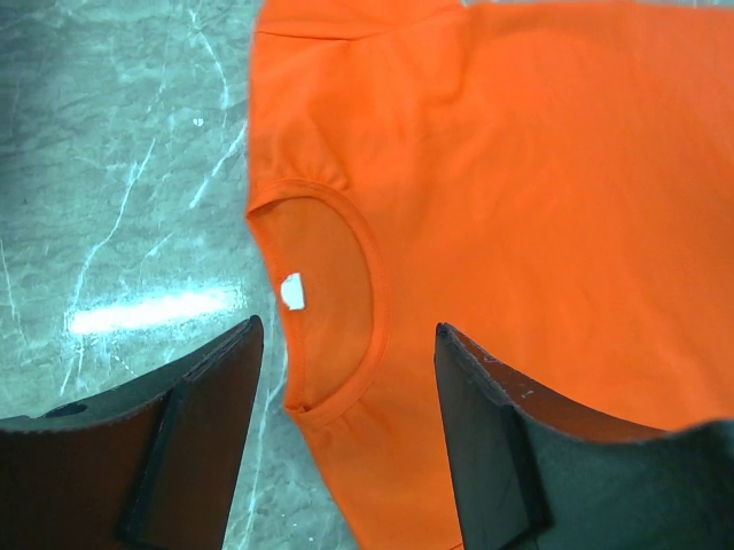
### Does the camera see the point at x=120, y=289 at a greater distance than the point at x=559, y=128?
Nope.

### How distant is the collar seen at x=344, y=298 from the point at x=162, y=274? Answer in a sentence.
The distance separating the point at x=162, y=274 and the collar seen at x=344, y=298 is roughly 13.0 centimeters.

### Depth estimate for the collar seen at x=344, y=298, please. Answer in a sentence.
In camera coordinates, the collar seen at x=344, y=298 has a depth of 33.7 centimeters.

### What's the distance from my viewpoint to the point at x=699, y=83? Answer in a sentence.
The z-distance from the camera to the point at x=699, y=83 is 45.5 centimeters.

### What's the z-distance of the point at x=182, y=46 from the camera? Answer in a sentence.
As far as I can tell, the point at x=182, y=46 is 34.0 centimeters from the camera.

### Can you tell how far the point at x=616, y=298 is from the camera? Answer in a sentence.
Looking through the camera, the point at x=616, y=298 is about 39.9 centimeters away.

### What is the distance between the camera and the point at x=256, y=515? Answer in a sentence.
The range from the camera to the point at x=256, y=515 is 30.6 centimeters.

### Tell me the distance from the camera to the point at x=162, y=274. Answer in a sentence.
From the viewpoint of this photo, the point at x=162, y=274 is 31.3 centimeters away.

